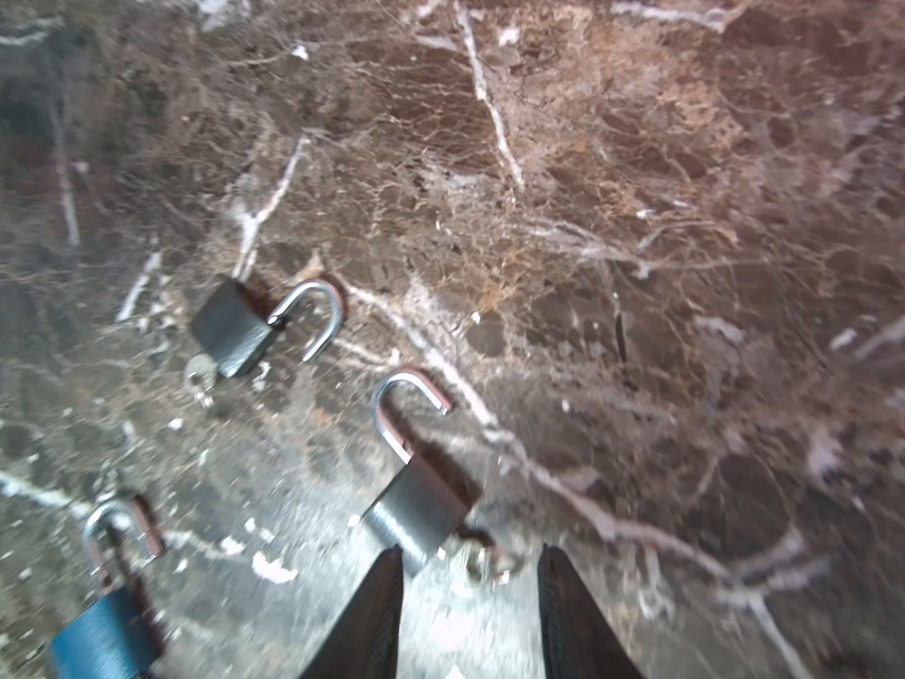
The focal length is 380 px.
I'm aiming for the lock near (104,647): left or right from here? Answer: left
I'm aiming for the black padlock near (417,512): left or right from here? Answer: left
Determine if the end effector, advanced 0.7in along its pointing direction, would still be short of the black padlock near (417,512). Answer: yes
